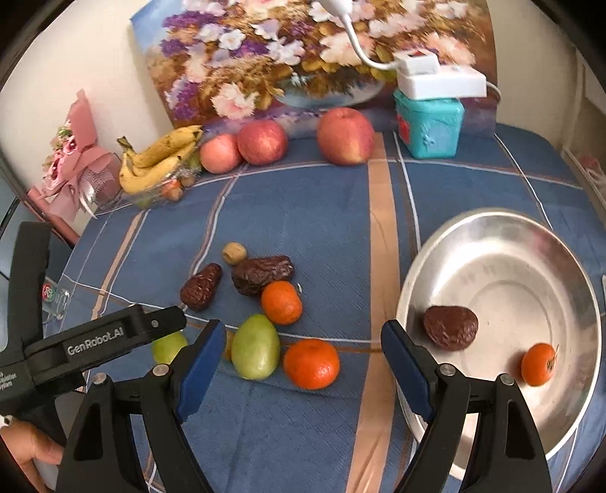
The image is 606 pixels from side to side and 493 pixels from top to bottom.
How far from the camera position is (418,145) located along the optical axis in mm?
237

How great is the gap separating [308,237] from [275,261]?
0.04m

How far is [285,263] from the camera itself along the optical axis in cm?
19.9

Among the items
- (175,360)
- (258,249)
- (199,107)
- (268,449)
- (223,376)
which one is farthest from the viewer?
(199,107)

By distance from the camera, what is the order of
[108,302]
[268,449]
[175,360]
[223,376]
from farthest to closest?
[108,302]
[223,376]
[268,449]
[175,360]

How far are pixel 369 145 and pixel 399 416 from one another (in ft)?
0.91

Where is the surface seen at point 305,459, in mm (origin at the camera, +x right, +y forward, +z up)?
(2, 125, -148)

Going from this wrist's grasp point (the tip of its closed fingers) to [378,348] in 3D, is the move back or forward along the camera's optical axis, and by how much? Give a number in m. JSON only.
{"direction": "forward", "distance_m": 0.029}

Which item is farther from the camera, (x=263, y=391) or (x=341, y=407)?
(x=263, y=391)

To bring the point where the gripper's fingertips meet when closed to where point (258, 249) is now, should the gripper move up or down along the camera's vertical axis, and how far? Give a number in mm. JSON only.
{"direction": "up", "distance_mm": 48}

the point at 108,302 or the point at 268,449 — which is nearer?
the point at 268,449

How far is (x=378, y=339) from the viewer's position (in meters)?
0.16

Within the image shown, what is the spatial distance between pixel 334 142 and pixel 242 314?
212 millimetres

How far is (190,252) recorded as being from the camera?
0.27 metres

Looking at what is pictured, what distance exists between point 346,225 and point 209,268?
0.469 ft

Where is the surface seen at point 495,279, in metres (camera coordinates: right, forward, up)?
(0.172, 0.153, -0.017)

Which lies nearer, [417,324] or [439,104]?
[417,324]

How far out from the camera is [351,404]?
0.14 metres

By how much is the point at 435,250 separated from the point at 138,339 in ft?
0.68

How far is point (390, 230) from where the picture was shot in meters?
0.20

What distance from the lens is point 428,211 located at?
19.9 cm

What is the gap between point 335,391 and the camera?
0.15 metres

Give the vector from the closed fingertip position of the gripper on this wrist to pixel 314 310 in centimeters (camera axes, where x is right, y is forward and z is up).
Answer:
(0.9, 5.8, -0.5)

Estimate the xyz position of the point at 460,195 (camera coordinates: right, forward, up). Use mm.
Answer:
(170, 201, 70)

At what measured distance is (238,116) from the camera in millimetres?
324

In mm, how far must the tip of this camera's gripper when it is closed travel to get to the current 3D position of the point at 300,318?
60

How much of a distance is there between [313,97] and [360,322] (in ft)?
1.02
